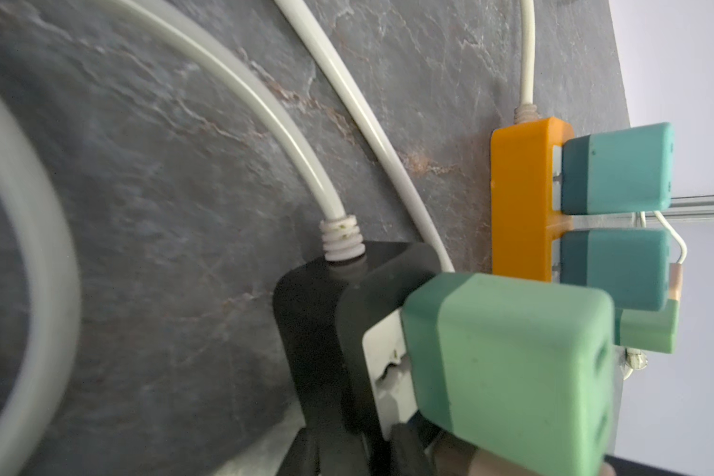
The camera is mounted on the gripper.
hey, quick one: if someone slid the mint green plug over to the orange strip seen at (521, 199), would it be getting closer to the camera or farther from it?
Farther.
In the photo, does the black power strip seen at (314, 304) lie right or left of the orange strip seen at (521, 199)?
Left.
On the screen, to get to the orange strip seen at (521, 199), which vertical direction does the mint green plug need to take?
Up.
